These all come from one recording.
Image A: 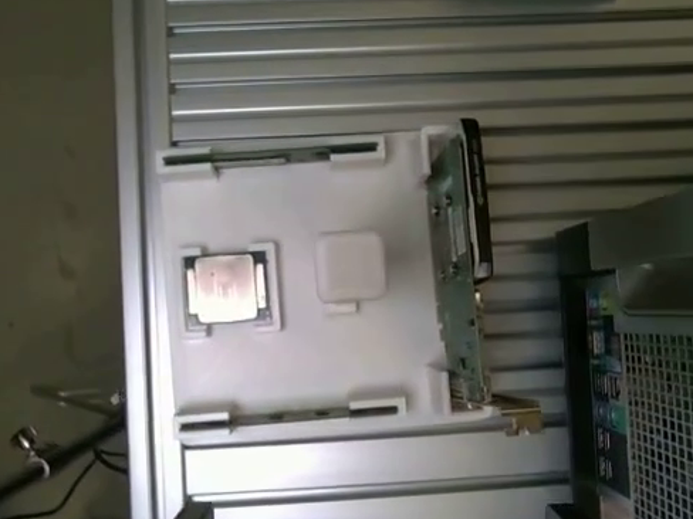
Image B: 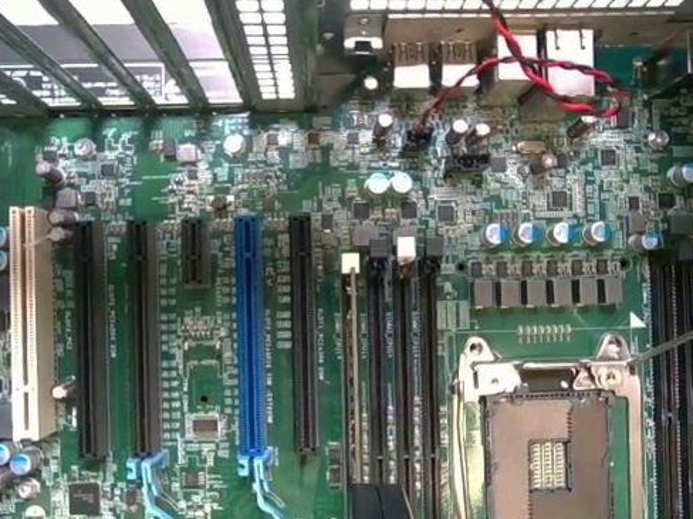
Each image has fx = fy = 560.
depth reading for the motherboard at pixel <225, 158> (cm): 22.3
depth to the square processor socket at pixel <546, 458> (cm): 21.9
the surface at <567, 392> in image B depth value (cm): 22.1
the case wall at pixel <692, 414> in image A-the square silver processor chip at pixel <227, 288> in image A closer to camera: case wall
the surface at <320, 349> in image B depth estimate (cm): 21.9
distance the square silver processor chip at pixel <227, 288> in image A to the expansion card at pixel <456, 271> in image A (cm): 14.2
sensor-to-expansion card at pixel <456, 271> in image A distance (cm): 32.0
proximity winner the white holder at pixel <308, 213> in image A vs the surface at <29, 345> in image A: white holder at pixel <308, 213> in image A
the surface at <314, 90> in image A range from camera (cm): 39.2
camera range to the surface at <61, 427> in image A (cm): 117.6
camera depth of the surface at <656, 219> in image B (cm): 23.0
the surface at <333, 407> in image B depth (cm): 21.8
